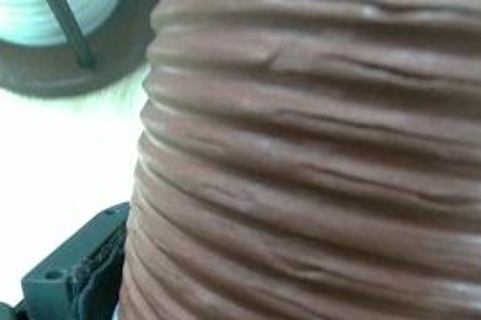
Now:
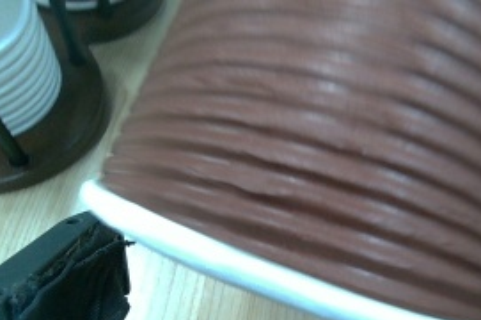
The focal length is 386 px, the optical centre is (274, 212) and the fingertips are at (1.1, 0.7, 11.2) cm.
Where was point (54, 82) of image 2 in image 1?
out of view
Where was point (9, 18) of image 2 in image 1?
out of view
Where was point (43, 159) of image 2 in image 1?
[109, 62]
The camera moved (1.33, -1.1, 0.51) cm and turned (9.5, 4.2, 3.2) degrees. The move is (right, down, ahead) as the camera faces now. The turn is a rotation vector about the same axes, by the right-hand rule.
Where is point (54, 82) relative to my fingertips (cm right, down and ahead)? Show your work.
Same point in image 1: out of view, so can't triangulate
Depth by eye ≈ 18.6 cm
Right of the camera ≈ -10.8 cm
Down from the camera ≈ -6.3 cm
Offset = (right, down, depth) - fingertips = (-10.8, -6.3, 18.6) - (1.1, 0.7, 11.2) = (-11.9, -7.0, 7.4) cm
If I closed now, would that point be between the fingertips? no
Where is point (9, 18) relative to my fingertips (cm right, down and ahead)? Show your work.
Same point in image 1: out of view, so can't triangulate
Depth by eye ≈ 14.7 cm
Right of the camera ≈ -10.2 cm
Down from the camera ≈ -7.5 cm
Offset = (right, down, depth) - fingertips = (-10.2, -7.5, 14.7) - (1.1, 0.7, 11.2) = (-11.3, -8.2, 3.5) cm
If I closed now, would that point be between the fingertips? no
